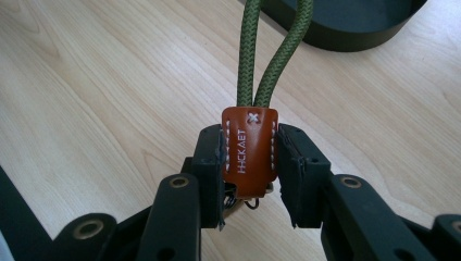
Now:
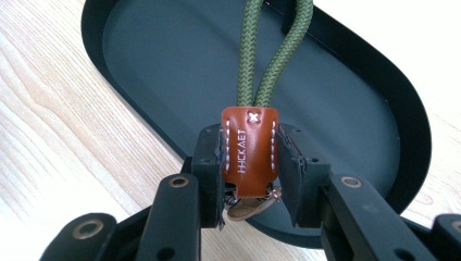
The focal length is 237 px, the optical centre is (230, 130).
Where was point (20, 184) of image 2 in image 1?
[118, 19]
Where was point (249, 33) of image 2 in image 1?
moved
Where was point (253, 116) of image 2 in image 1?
moved
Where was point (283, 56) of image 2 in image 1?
moved
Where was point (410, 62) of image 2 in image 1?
out of view
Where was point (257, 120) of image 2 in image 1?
moved
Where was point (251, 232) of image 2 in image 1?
[302, 49]
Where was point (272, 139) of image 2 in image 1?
moved
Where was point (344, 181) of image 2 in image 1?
on the gripper
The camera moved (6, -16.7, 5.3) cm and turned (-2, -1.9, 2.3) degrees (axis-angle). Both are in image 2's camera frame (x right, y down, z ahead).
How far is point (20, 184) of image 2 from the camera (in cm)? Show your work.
Same point in image 1: (118, 19)
Lens distortion: small
Without the rotation = (118, 19) rotated by (2, 1.9, -2.3) degrees = (121, 15)
Disparity in y = 15 − 184 = -169 px
Pixels from centre = 15 − 130 = -115 px
Depth = (focal length × move down − pixels from centre × move ahead) ÷ disparity = (237 × (-16.7) − (-115) × 5.3) ÷ (-169) = (-3957.9 − (-609.5)) ÷ (-169) = -3348.4 ÷ (-169) = 19.8 cm
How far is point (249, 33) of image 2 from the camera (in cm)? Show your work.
Same point in image 1: it moved, so can't triangulate
Depth by eye ≈ 9.9 cm
